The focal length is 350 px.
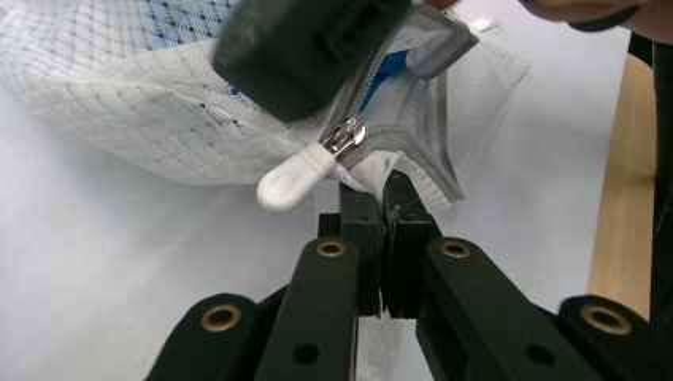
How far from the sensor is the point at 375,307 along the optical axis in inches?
3.17

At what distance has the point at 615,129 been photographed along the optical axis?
282 millimetres

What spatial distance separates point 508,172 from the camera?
0.669 feet

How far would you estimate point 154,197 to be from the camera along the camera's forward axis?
14.8 cm

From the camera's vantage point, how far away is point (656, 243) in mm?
233

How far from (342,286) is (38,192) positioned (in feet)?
0.47

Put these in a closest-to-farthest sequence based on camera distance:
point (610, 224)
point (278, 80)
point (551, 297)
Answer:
point (278, 80) < point (551, 297) < point (610, 224)

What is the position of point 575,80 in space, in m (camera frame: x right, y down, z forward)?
(0.188, -0.087, 0.268)

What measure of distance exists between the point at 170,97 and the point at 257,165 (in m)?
0.03

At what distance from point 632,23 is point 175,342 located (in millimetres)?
193

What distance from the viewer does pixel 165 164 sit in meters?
0.13

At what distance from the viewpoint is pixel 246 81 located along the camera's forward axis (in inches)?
2.67

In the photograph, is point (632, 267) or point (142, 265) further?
point (632, 267)

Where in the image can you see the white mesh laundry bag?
[145,111]

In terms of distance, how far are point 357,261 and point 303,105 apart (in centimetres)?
3.4

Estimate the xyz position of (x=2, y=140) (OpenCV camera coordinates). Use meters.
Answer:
(-0.142, -0.021, 0.145)

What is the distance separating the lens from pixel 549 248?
7.22 inches

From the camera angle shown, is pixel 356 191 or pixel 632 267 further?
pixel 632 267
